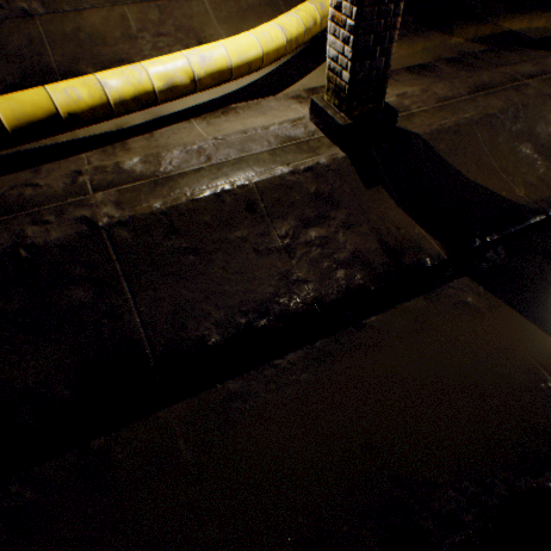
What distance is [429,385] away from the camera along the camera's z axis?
2576mm

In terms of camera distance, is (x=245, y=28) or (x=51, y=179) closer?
(x=51, y=179)

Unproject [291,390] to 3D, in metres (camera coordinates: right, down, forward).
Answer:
(0.12, 0.82, 2.61)

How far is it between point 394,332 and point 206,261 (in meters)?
1.59

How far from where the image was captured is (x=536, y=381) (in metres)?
2.56

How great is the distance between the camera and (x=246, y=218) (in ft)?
10.9

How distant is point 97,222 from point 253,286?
130 cm

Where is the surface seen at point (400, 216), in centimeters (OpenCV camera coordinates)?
(116, -53, 352)

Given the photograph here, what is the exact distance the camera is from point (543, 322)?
2885 millimetres

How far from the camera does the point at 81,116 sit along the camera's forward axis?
4199mm

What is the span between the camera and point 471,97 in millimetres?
4388

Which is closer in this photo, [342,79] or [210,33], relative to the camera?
[342,79]

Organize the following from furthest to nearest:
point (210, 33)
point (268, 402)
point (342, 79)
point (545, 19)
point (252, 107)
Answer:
point (545, 19) → point (210, 33) → point (252, 107) → point (342, 79) → point (268, 402)

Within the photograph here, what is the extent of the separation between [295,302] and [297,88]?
3.93 meters

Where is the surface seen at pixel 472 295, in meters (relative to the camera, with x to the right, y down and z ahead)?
(1.67, 0.17, 3.10)

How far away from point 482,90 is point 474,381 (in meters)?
3.63

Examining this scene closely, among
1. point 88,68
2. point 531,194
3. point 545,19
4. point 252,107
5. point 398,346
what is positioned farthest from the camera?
point 545,19

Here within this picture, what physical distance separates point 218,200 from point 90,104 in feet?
6.38

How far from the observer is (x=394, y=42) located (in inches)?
131

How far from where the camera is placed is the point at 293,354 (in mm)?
2803

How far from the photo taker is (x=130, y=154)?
4263 mm

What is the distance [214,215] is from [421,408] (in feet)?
7.26

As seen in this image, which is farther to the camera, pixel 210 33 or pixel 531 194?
pixel 210 33
